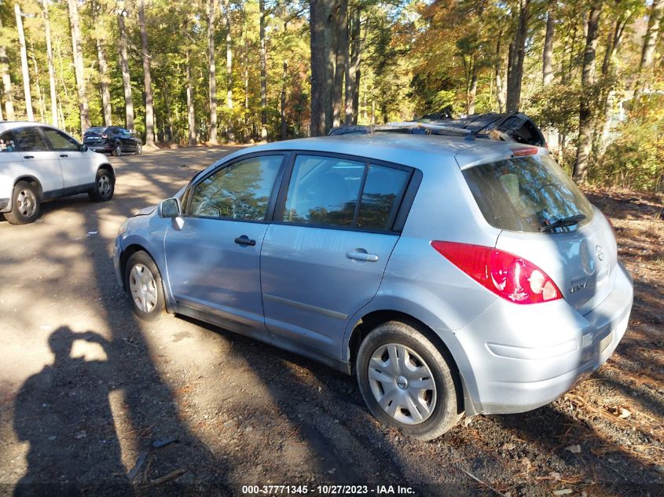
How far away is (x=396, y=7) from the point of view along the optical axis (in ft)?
88.4

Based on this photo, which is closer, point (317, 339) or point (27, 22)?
point (317, 339)

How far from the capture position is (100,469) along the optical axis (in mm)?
3029

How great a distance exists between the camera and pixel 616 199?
10.7 m

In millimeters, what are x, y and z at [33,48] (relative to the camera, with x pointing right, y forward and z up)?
(-27716, 48844, 18599)

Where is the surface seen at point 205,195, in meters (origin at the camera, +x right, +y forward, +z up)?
(-1.11, 4.60, 0.47)

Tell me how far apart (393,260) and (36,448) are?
2.47 m

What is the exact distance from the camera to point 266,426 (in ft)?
11.3

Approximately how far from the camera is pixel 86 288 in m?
6.15

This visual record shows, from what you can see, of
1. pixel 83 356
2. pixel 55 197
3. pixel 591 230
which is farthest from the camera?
pixel 55 197

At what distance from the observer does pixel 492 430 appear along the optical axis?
11.1ft

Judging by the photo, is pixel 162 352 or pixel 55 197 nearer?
pixel 162 352

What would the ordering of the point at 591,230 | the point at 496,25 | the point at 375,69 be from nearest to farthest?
the point at 591,230 → the point at 496,25 → the point at 375,69

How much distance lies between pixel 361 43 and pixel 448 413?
1280 inches

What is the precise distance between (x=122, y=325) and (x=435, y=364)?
3.33 metres

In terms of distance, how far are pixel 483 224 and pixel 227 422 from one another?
2.09m

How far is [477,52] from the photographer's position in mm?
24359

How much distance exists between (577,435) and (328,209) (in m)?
2.15

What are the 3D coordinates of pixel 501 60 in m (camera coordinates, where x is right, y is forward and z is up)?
(8.23, 25.50, 9.14)

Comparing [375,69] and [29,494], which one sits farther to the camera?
[375,69]

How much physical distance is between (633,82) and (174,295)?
432 inches

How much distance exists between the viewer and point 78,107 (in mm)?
59250

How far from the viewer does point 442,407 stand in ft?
10.1
